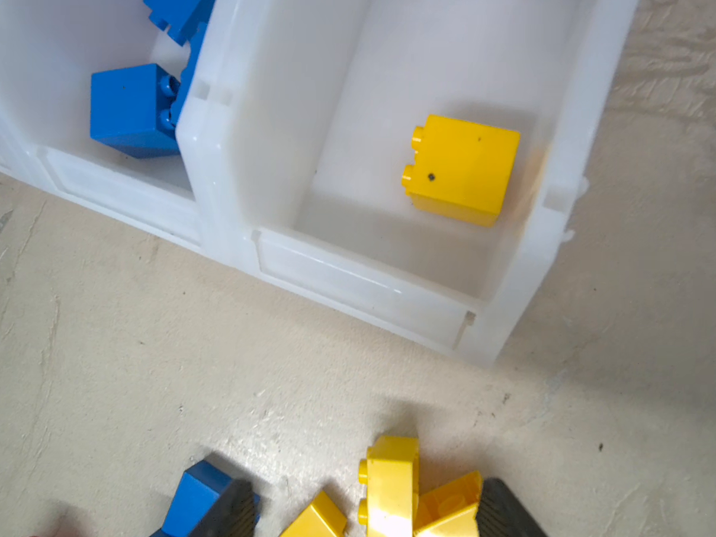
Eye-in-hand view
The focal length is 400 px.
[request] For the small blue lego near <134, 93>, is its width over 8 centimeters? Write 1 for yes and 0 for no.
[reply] 0
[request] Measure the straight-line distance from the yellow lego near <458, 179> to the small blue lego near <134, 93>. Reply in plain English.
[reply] Approximately 16.3 centimeters.
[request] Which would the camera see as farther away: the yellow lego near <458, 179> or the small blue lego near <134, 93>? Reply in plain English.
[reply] The small blue lego, it's more distant.
